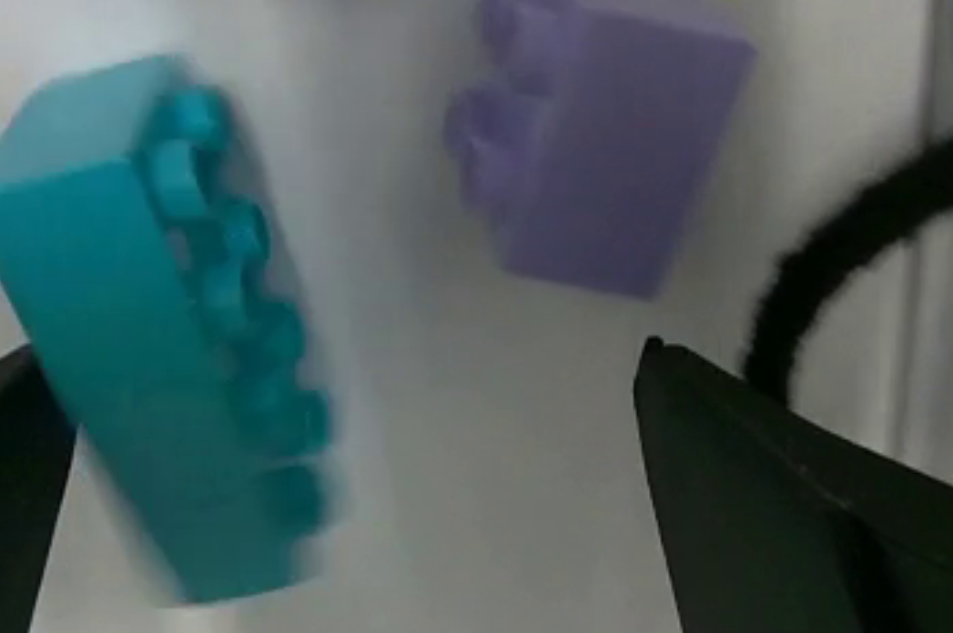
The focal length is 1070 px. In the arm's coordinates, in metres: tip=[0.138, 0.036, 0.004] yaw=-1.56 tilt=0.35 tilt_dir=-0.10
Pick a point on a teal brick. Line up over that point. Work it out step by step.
Teal brick: at (176, 334)
Where the gripper would land: (354, 333)
Error right in the picture ≈ -0.019 m
Error up in the picture ≈ 0.025 m
Picture right, in the arm's axes = (cos(yaw), sin(yaw)) = (cos(-1.56), sin(-1.56)) = (0.011, -1.000)
Picture up, in the arm's axes = (-sin(yaw), cos(yaw)) = (1.000, 0.011)
Move = error right × picture right + error up × picture up = -0.019 × (0.011, -1.000) + 0.025 × (1.000, 0.011) = (0.025, 0.019) m
New position = tip + move = (0.138, 0.036) + (0.025, 0.019) = (0.163, 0.055) m
Length of the move = √(0.025² + 0.019²) = 0.031 m
Already lined up (within 0.02 m)? 0.031 ≥ 0.02, so no
